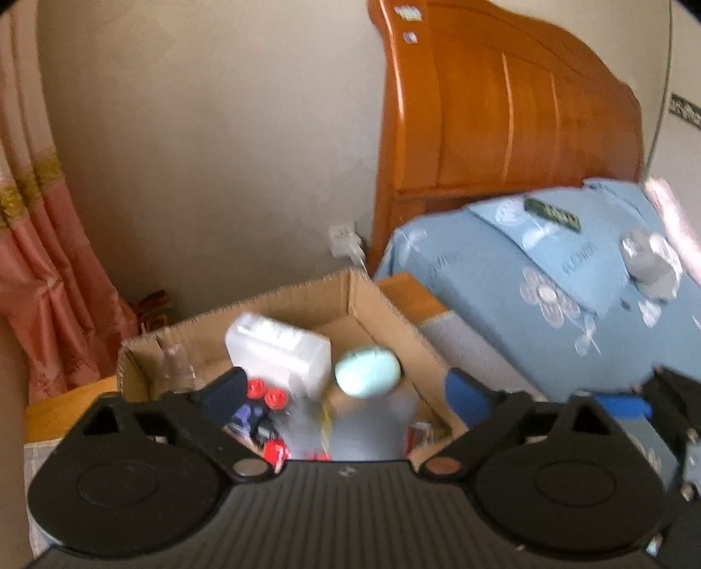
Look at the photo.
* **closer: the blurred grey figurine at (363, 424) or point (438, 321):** The blurred grey figurine at (363, 424).
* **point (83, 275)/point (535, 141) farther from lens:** Point (535, 141).
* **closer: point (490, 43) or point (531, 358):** Point (531, 358).
